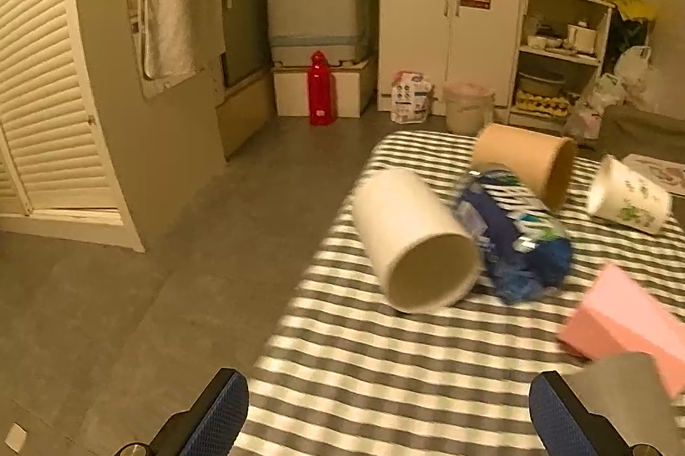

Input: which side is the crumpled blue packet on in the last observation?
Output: right
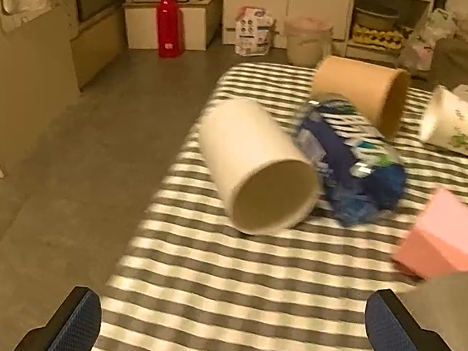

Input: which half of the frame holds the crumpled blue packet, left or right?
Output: right
